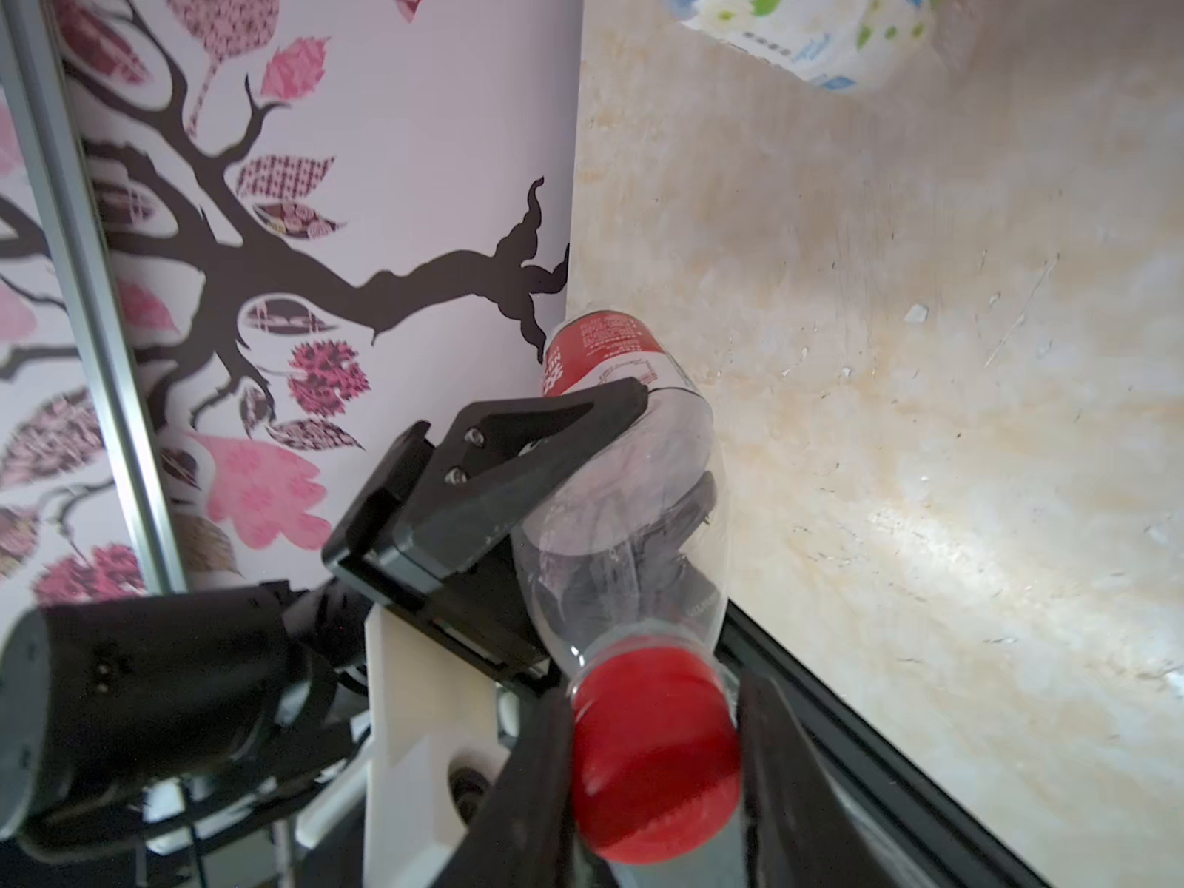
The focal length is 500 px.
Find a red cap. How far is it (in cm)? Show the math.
Pixel: (656, 738)
Edges: (573, 755), (739, 755)
Apparent span = 739 - 573 = 166 px
Actual span ≈ 2.7 cm
Distance = focal length · actual span / apparent span = 500 · 2.7 / 166 = 8.1 cm
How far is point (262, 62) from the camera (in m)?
0.455
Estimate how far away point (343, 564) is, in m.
0.150
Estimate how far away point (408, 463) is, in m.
0.180
